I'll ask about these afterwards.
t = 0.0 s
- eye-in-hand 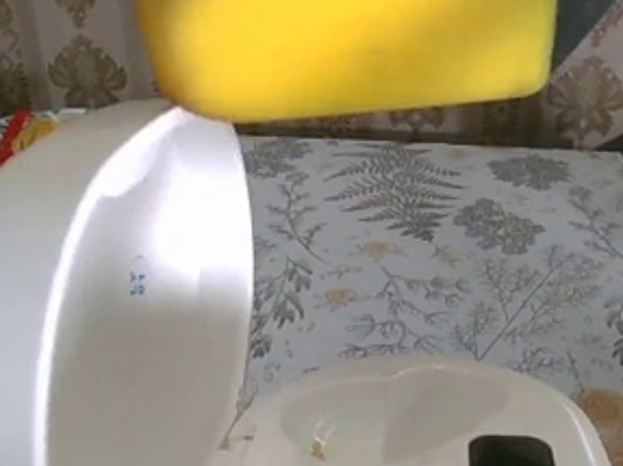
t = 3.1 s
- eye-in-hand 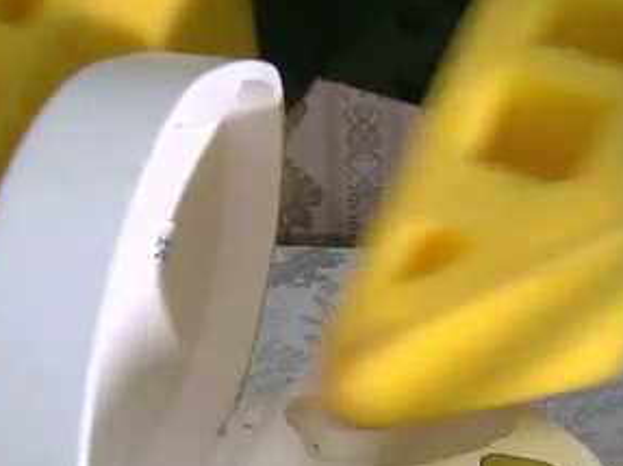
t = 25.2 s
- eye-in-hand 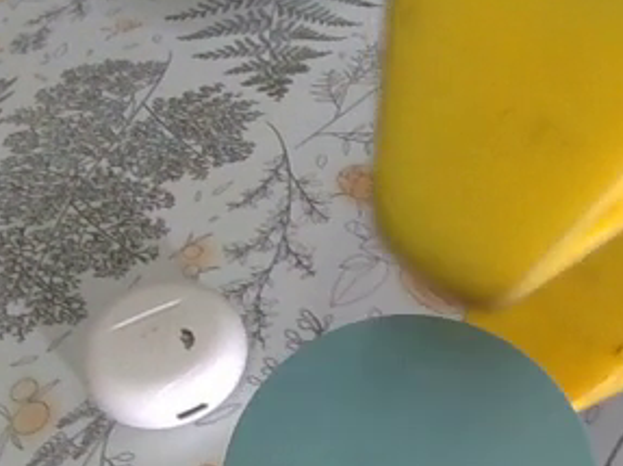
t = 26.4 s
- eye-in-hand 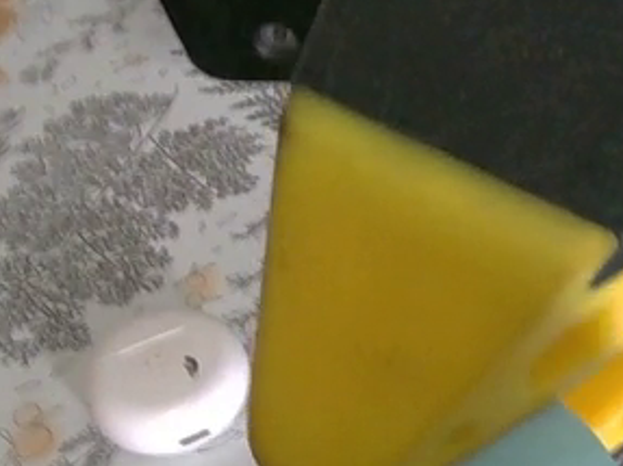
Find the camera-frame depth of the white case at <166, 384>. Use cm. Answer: 24.9
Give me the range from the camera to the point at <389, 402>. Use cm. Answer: 7.6
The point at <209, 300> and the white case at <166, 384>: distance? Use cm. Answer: 5.6
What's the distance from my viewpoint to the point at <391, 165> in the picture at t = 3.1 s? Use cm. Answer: 72.2
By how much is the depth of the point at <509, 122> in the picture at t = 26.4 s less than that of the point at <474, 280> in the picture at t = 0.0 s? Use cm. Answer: 41.6
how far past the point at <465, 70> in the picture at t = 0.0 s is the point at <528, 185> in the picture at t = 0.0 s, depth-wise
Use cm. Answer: 52.2
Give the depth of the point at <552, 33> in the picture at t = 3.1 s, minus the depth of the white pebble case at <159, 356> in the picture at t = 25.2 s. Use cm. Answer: -16.6
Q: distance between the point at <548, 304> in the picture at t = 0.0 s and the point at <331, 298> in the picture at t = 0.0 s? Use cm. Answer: 12.3
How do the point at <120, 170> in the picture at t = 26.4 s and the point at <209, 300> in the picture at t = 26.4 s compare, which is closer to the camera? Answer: point at <209, 300> in the picture at t = 26.4 s
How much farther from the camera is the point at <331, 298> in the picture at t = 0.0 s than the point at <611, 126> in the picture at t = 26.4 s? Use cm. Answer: 40.9
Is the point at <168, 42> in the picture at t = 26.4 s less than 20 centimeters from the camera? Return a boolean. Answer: False
